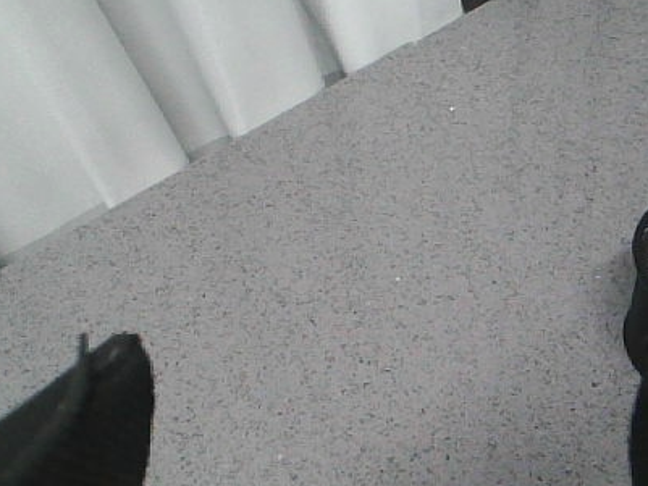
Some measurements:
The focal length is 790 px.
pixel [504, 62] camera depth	0.660 m
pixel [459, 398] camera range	0.495 m
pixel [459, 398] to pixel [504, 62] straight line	0.307 m
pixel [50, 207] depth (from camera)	0.633 m
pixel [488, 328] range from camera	0.518 m
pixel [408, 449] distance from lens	0.483 m
